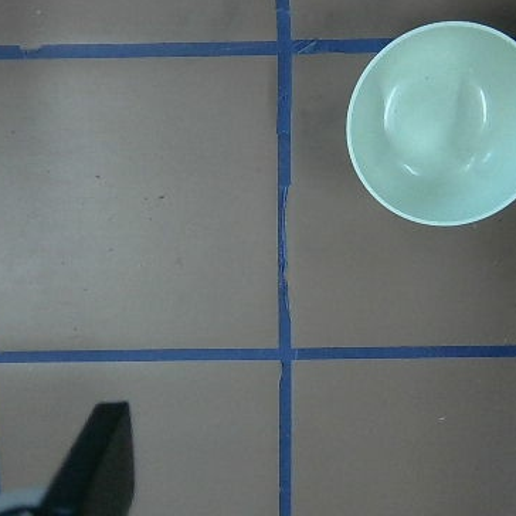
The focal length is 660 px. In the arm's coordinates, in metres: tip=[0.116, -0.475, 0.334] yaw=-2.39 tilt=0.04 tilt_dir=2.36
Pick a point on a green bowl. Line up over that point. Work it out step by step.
Green bowl: pixel (451, 115)
Where the gripper would land: (298, 192)
Error right in the image ≈ 0.111 m
Error up in the image ≈ 0.056 m
Image right, in the arm's axes = (cos(yaw), sin(yaw)) = (cos(-2.39), sin(-2.39)) = (-0.731, -0.683)
Image up, in the arm's axes = (-sin(yaw), cos(yaw)) = (0.683, -0.731)
Move = error right × image right + error up × image up = 0.111 × (-0.731, -0.683) + 0.056 × (0.683, -0.731) = (-0.043, -0.117) m
Goal = tip + move = (0.116, -0.475) + (-0.043, -0.117) = (0.073, -0.592) m
Distance to move = √((-0.043)² + (-0.117)²) = 0.125 m
Lined up to begin with (within 0.02 m)? 0.125 ≥ 0.02, so no
